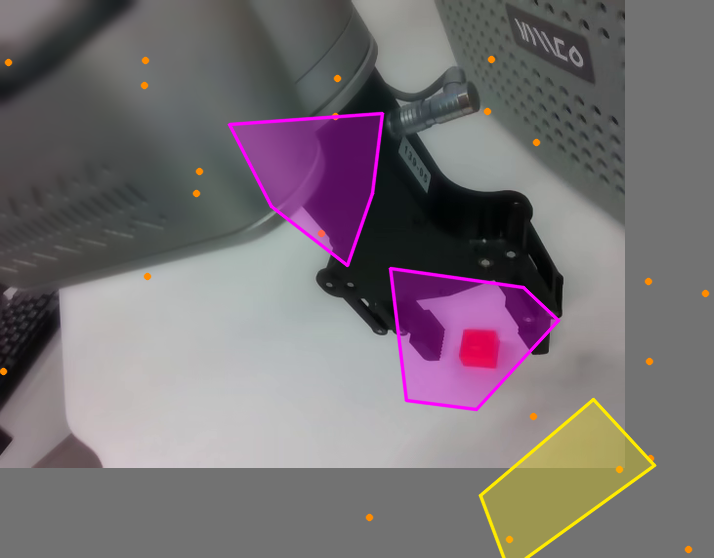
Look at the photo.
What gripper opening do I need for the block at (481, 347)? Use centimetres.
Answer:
1.7
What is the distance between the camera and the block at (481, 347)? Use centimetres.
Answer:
27.8
